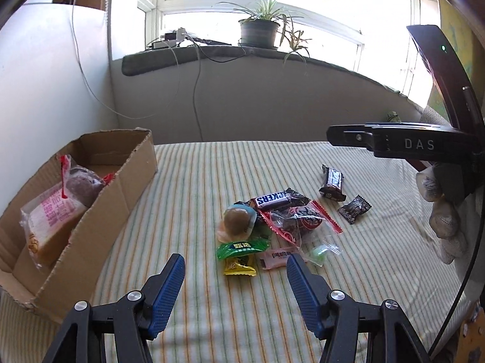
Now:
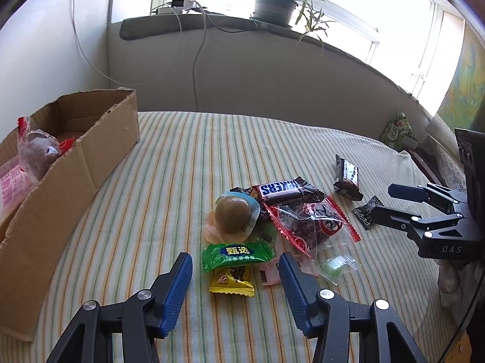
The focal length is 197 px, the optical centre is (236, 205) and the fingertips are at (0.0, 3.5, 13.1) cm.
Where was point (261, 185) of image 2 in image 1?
[257, 198]
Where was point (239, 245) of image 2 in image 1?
[243, 242]
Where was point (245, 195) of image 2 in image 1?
[245, 206]
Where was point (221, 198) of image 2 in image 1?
[227, 210]
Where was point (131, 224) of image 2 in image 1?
[160, 235]
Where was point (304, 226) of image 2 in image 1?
[291, 223]
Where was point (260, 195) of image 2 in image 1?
[256, 205]
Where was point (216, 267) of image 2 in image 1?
[227, 257]
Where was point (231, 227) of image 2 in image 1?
[236, 230]
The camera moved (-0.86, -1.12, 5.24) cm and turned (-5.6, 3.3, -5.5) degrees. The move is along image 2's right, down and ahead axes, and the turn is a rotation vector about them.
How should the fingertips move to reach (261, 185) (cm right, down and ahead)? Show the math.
Same point in image 1: (257, 198)
Lens distortion: too large to triangulate
Estimated depth ≈ 16.4 cm
Right of the camera = (x − centre x) × depth ÷ focal length = (261 − 236) × 16.4 ÷ 197 = 2.1 cm
Down from the camera = (y − centre y) × depth ÷ focal length = (185 − 205) × 16.4 ÷ 197 = -1.7 cm
From the fingertips = (right, down, depth) − fingertips = (2.1, -1.7, 16.4) − (0.0, 3.5, 13.1) = (2.1, -5.2, 3.3) cm
Would the fingertips close on that exact spot? no
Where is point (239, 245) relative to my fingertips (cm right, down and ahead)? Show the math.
Same point in image 1: (243, 242)
Lens distortion: small
Corrected for the turn = (243, 242) rotated by (5.6, -3.3, 5.5) degrees = (229, 222)
Parallax in y = 222 − 245 = -23 px
Pixels from centre = 222 − 205 = 17 px
Depth = (focal length × move down − pixels from centre × move ahead) ÷ parallax = (197 × (-1.12) − 17 × 5.24) ÷ (-23) = (-220.64 − 89.08) ÷ (-23) = -309.72 ÷ (-23) = 13.5 cm
Right of the camera = (x − centre x) × depth ÷ focal length = (239 − 236) × 13.5 ÷ 197 = 0.2 cm
Down from the camera = (y − centre y) × depth ÷ focal length = (245 − 205) × 13.5 ÷ 197 = 2.7 cm
From the fingertips = (right, down, depth) − fingertips = (0.2, 2.7, 13.5) − (0.0, 3.5, 13.1) = (0.2, -0.8, 0.4) cm
Would the fingertips close on that exact spot? maybe
